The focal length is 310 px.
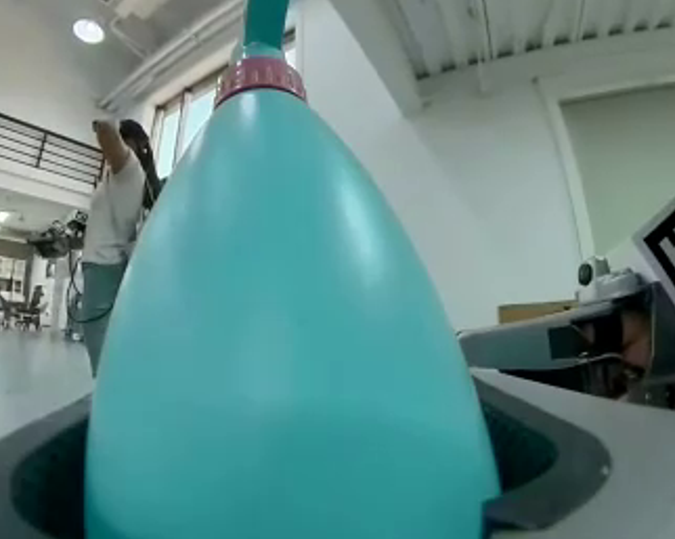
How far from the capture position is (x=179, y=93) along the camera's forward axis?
14.624 ft

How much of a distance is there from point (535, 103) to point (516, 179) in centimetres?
63.8

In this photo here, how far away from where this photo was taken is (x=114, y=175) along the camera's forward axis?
40.85 inches

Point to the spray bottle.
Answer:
[284,424]

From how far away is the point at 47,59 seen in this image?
123.69 inches

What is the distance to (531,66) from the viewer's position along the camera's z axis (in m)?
2.034

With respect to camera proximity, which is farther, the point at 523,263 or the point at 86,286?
the point at 523,263

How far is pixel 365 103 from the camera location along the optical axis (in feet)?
8.956

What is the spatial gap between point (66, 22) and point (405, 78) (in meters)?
5.614

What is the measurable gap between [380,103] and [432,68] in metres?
0.571

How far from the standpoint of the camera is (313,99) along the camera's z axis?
2.993 metres

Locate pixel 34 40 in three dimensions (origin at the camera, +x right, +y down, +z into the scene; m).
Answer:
(-4.764, -3.552, 2.840)

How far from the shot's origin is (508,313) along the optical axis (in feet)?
6.954

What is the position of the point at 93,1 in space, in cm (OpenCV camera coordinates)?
(-363.4, -404.0, 288.7)

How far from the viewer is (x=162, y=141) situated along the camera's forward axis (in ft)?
15.184

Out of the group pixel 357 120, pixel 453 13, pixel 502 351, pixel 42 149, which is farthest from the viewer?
pixel 42 149

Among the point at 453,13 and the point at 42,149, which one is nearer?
the point at 453,13

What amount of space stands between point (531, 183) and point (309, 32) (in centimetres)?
292.7
